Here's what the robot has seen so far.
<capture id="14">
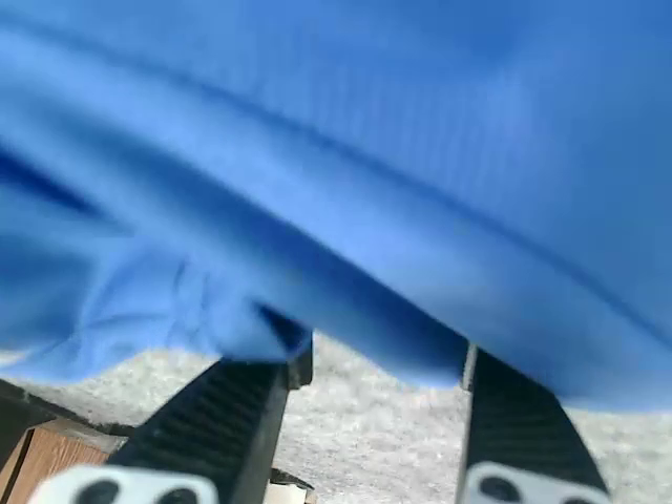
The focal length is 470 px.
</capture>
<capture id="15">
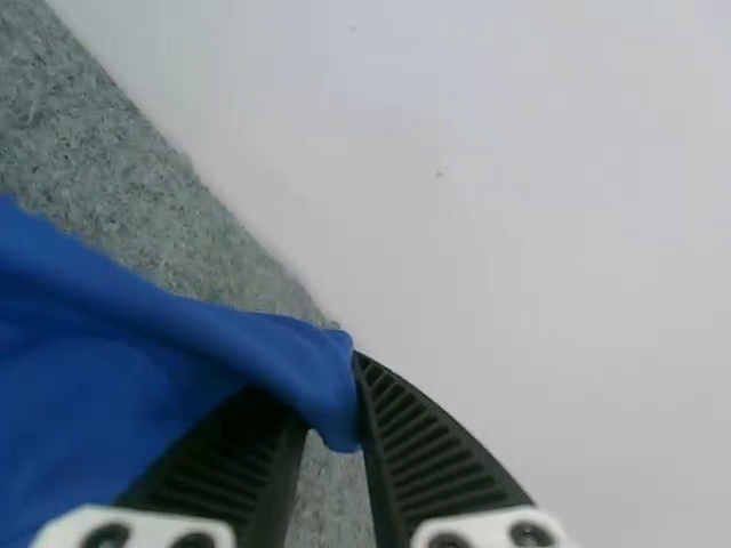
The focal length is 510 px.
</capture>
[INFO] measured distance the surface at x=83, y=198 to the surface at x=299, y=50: 131 millimetres
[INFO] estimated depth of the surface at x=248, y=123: 301 millimetres
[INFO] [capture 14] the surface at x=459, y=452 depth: 182 millimetres
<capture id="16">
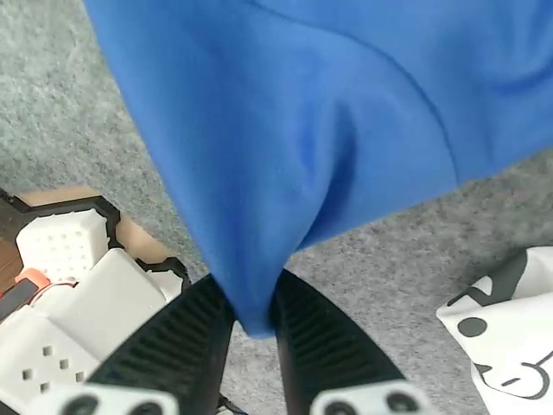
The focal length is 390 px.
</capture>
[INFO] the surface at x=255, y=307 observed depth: 124 millimetres
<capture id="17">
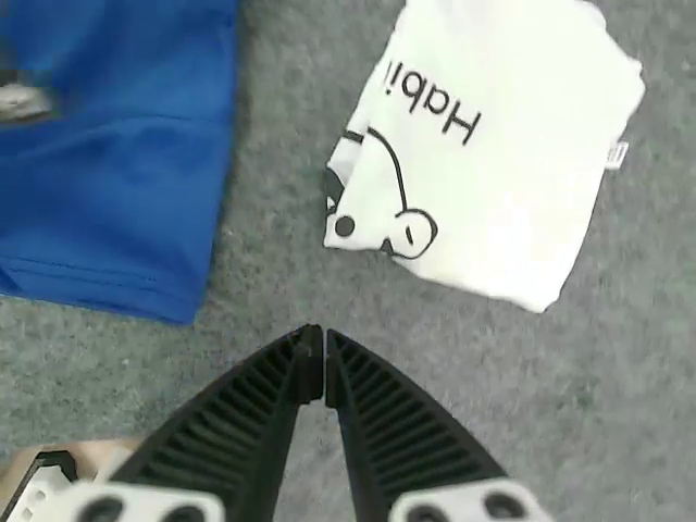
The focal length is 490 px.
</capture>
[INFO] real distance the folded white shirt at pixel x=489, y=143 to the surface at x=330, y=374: 185 millimetres
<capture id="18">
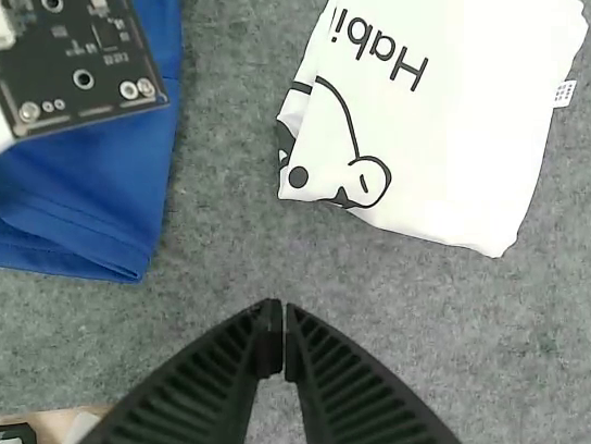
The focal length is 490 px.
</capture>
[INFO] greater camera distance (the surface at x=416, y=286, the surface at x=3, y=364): the surface at x=416, y=286
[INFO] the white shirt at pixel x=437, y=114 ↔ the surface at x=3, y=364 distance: 256 millimetres
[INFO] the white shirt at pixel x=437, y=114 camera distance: 261 millimetres
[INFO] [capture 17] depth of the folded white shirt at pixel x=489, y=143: 263 millimetres
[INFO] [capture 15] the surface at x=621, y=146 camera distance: 260 millimetres
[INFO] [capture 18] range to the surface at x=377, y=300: 289 millimetres
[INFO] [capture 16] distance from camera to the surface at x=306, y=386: 82 millimetres
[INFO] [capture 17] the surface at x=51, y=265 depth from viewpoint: 226 millimetres
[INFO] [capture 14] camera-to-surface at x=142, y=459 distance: 80 millimetres
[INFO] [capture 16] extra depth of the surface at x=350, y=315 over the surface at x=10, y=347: 70 millimetres
